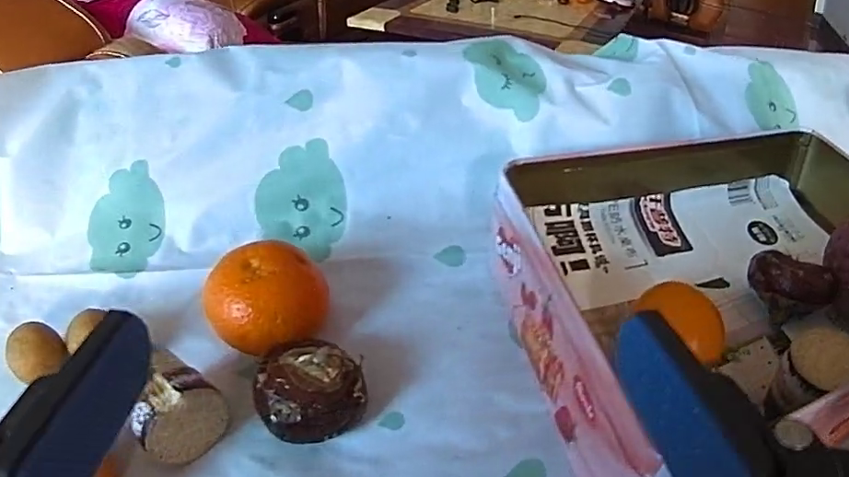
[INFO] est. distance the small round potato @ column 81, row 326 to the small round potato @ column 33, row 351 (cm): 2.3
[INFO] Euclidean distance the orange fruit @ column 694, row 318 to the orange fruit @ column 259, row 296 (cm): 15.3
